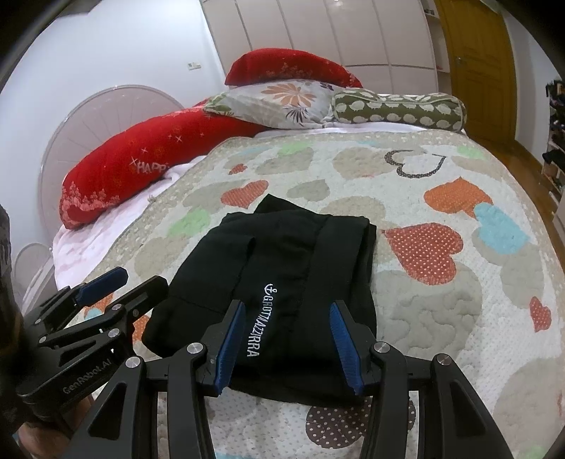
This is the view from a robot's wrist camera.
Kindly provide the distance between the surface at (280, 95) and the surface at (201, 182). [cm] Around 40.4 cm
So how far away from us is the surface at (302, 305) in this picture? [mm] Around 159 mm
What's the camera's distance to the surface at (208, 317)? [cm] Around 16.0 cm
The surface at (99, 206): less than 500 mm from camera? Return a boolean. False
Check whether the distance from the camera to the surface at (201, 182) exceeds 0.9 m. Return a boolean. False
